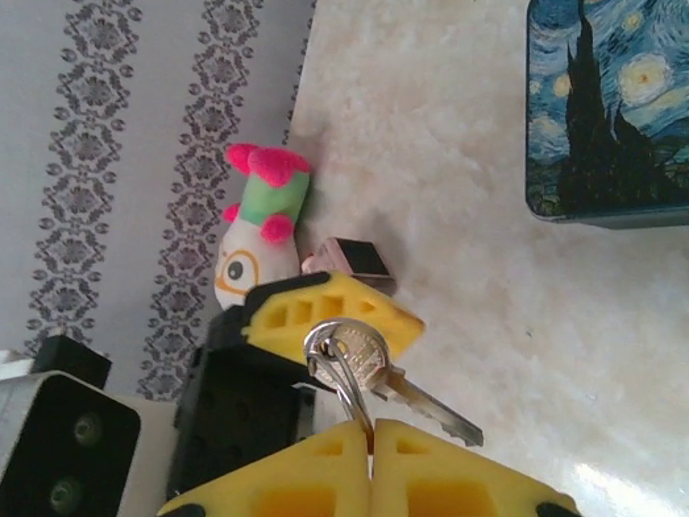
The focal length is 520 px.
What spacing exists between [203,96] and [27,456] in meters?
0.554

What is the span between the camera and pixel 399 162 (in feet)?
1.526

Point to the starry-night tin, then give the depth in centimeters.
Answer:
[660,102], 22.0 centimeters

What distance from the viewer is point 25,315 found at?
58.9 centimetres

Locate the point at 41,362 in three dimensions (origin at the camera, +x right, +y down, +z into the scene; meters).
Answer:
(-0.089, 0.030, 0.154)

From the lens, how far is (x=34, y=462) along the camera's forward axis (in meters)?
0.140

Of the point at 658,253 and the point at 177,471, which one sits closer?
the point at 177,471

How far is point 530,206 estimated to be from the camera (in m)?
0.269

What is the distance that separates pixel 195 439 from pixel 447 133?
1.054ft

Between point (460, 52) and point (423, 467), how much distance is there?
0.403 meters

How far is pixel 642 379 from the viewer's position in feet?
0.949

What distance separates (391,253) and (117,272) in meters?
0.357

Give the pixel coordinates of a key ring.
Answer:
(337, 352)

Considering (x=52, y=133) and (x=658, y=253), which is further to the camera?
(x=52, y=133)

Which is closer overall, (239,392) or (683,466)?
(239,392)

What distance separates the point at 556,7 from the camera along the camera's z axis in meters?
0.263

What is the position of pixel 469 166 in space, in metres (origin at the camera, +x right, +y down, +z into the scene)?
(0.098, -0.071, 0.400)

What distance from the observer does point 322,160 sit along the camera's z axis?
56.5 cm

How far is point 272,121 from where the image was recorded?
68.3 centimetres
